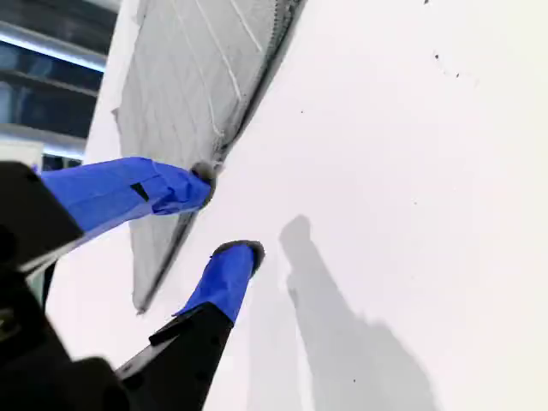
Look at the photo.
Q: Which is at less depth: the spot at (421,367) or the towel at (179,85)?
A: the spot at (421,367)
Q: Camera distance of the spot at (516,332)? Roughly is fine.
A: roughly 8 cm
Q: Can you tell how far the spot at (373,242) is from the camera? Roughly is fine.
A: roughly 11 cm
Q: dist the towel at (179,85) to the spot at (373,242)? Roughly is fine.
A: roughly 19 cm
Q: Could you check which is nearer to the camera, the spot at (367,360) or the spot at (317,213)?
A: the spot at (367,360)
Q: How much further from the camera does the spot at (180,116) appear to be than the spot at (279,366)? Roughly is fine.
A: roughly 11 cm
Q: Between the spot at (421,367) and the spot at (180,116), how far is it? Roughly is fine.
A: roughly 21 cm
